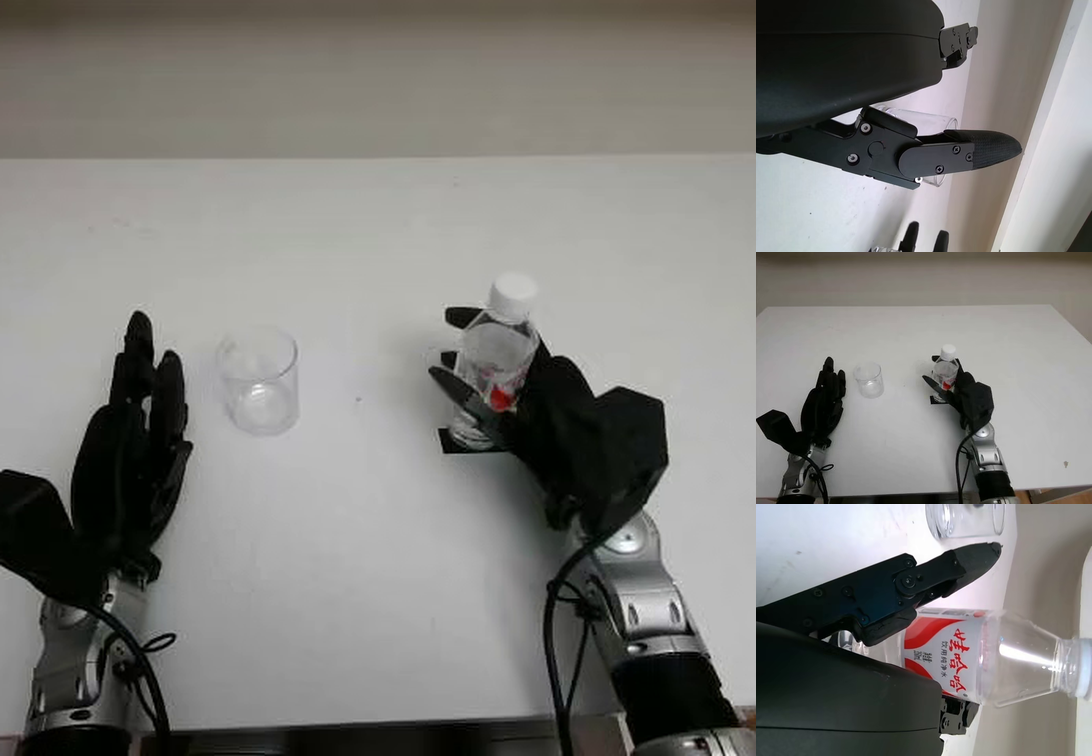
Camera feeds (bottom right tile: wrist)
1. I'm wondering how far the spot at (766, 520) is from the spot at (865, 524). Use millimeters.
76 mm.
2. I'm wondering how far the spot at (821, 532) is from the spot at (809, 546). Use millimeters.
14 mm.
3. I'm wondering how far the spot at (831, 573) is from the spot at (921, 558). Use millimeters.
124 mm.
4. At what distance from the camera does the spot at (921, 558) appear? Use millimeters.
251 mm.
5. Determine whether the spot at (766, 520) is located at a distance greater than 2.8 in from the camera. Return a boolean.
True
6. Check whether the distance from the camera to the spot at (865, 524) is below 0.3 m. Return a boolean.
True
